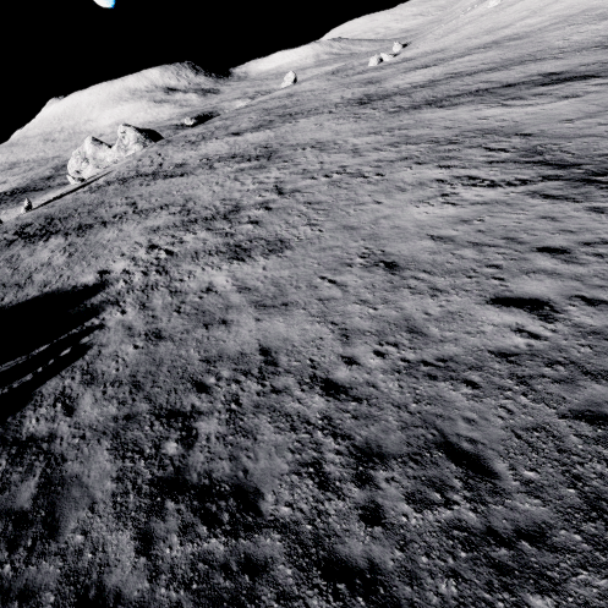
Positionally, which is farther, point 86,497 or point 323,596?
point 86,497

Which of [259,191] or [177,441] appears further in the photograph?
[259,191]

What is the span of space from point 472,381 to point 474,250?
20.6 feet

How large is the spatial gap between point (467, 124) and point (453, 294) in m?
22.1

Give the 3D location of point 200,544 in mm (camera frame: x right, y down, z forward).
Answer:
(-1813, 4149, 7054)

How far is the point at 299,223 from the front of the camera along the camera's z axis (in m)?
19.8

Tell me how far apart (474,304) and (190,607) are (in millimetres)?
9187

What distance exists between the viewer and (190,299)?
1580 centimetres

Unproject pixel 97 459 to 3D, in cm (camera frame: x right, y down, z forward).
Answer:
(-494, 366, 953)

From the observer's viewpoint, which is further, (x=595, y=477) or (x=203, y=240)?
(x=203, y=240)

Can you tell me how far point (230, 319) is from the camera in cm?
1362

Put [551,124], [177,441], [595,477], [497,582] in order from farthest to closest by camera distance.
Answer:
1. [551,124]
2. [177,441]
3. [595,477]
4. [497,582]

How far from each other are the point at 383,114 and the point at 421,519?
41.4 metres

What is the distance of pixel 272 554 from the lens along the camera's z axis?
6.56 meters

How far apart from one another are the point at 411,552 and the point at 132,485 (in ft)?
19.2

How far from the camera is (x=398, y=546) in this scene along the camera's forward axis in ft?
20.2

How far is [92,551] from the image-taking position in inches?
294

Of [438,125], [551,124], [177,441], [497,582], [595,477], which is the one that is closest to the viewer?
[497,582]

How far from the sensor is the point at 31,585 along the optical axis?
23.5ft

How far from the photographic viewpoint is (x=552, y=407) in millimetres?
7511

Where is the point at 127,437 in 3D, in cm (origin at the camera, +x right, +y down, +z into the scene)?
(-441, 329, 995)

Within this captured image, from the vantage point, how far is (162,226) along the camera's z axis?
25.6 m

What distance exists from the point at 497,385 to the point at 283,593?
18.1 ft
